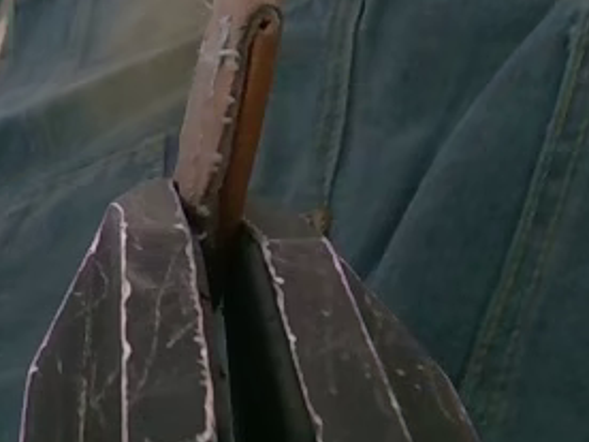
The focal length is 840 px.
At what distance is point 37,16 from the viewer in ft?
1.688

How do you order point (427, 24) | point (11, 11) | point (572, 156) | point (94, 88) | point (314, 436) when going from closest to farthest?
point (314, 436) < point (572, 156) < point (427, 24) < point (94, 88) < point (11, 11)

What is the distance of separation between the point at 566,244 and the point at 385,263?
0.049m

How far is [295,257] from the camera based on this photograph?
0.079 m

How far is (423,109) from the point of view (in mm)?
286

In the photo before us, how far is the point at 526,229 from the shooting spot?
245 mm

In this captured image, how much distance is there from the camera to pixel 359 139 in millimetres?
295

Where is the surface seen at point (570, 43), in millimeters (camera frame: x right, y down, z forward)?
(84, -55, 268)

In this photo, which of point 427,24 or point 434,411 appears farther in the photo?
point 427,24

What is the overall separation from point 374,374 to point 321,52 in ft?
0.881

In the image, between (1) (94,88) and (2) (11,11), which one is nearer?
(1) (94,88)

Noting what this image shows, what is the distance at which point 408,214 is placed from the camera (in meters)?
0.263

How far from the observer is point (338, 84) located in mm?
313

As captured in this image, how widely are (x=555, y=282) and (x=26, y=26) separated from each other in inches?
15.48

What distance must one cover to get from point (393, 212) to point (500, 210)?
0.034 metres

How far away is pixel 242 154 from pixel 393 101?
219mm

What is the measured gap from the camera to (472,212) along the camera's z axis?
0.833ft

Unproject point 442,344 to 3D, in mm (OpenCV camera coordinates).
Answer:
(38, 32, 238)

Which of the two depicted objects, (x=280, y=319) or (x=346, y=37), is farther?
(x=346, y=37)

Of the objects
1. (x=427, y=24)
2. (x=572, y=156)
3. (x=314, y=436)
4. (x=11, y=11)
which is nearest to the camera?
(x=314, y=436)

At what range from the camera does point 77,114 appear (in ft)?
1.341

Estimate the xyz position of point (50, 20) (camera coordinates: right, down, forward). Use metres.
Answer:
(-0.153, -0.126, 0.503)

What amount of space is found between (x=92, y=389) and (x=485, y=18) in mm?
256
